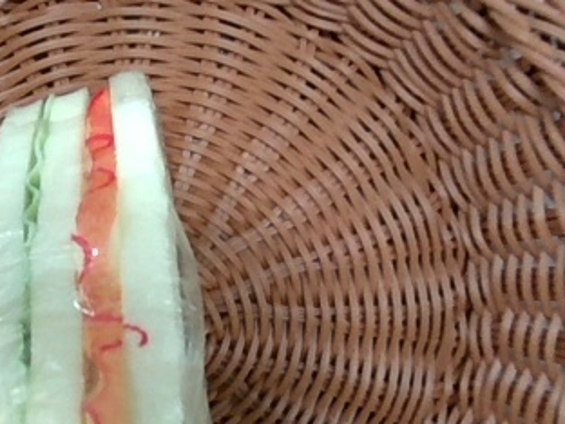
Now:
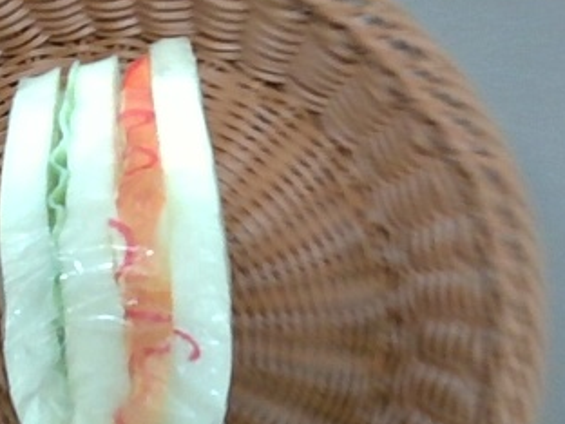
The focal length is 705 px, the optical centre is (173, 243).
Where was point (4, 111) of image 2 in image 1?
[12, 65]
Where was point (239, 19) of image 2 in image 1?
out of view
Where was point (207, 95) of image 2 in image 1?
[252, 48]
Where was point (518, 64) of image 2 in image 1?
out of view
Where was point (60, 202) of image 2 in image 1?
moved
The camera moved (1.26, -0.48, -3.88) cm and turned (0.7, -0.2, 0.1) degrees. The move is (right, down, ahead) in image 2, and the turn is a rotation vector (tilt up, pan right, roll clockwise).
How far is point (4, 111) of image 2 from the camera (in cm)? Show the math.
Match in image 1: (12, 65)
Lens distortion: small
With the camera's turn undone = (12, 65) rotated by (-0.7, 0.2, -0.1) degrees = (15, 75)
Disparity in y = 75 - 111 = -36 px
Pixels from centre = 75 - 243 = -168 px
Depth = (focal length * move down - pixels from centre * move ahead) / disparity = (705 * (-0.48) - (-168) * (-3.88)) / (-36) = (-338.4 - 651.84) / (-36) = -990.24 / (-36) = 27.5 cm
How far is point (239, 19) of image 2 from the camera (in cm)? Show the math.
Match in image 1: out of view, so can't triangulate
Depth by eye ≈ 24.3 cm
